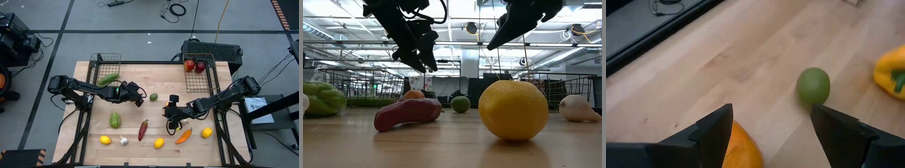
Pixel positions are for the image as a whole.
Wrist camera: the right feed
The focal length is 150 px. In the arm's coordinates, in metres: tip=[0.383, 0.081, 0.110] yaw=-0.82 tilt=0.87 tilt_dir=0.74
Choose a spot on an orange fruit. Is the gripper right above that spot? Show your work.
Orange fruit: pixel (742, 152)
Going straight down, the gripper lands at: (763, 140)
Error right in the image ≈ -0.025 m
Error up in the image ≈ -0.022 m
Image right, in the arm's axes = (cos(yaw), sin(yaw)) = (cos(-0.82), sin(-0.82)) = (0.682, -0.731)
Image up, in the arm's axes = (-sin(yaw), cos(yaw)) = (0.731, 0.682)
Move = error right × image right + error up × image up = -0.025 × (0.682, -0.731) + (-0.022) × (0.731, 0.682) = (-0.033, 0.003) m
New position = tip + move = (0.383, 0.081) + (-0.033, 0.003) = (0.350, 0.084) m
Length of the move = √((-0.033)² + 0.003²) = 0.033 m
Lined up (within 0.02 m)? 0.033 ≥ 0.02, so no
